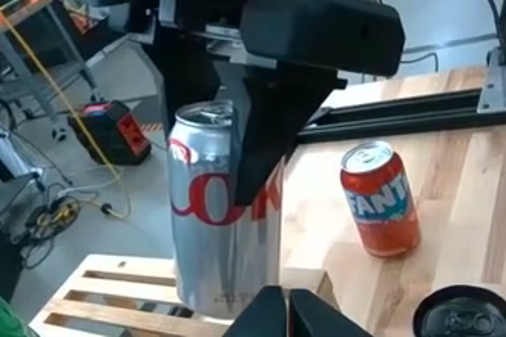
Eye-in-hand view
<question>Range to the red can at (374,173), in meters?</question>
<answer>0.489m</answer>
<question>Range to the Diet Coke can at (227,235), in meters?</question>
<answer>0.272m</answer>
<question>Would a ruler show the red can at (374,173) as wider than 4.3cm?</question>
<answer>yes</answer>
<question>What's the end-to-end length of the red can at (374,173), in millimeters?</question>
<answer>127mm</answer>
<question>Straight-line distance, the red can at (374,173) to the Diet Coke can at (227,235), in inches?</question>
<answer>10.4in</answer>
